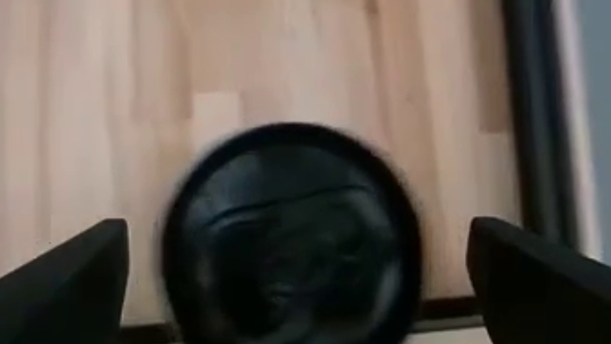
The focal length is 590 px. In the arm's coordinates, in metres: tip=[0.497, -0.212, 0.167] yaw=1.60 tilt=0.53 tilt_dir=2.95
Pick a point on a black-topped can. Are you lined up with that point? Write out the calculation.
Black-topped can: at (291, 261)
Spot straight below the gripper: (233, 233)
Offset right in the image ~ 0.025 m
Offset up in the image ~ -0.012 m
Image right, in the arm's axes = (cos(yaw), sin(yaw)) = (cos(1.60), sin(1.60)) = (-0.029, 1.000)
Image up, in the arm's axes = (-sin(yaw), cos(yaw)) = (-1.000, -0.029)
Move = offset right * image right + offset up * image up = 0.025 * (-0.029, 1.000) + (-0.012) * (-1.000, -0.029) = (0.011, 0.025) m
Target = tip + move = (0.497, -0.212) + (0.011, 0.025) = (0.508, -0.187) m
Distance to move = sqrt(0.011**2 + 0.025**2) = 0.027 m
Lined up (within 0.02 m)? 0.027 >= 0.02, so no
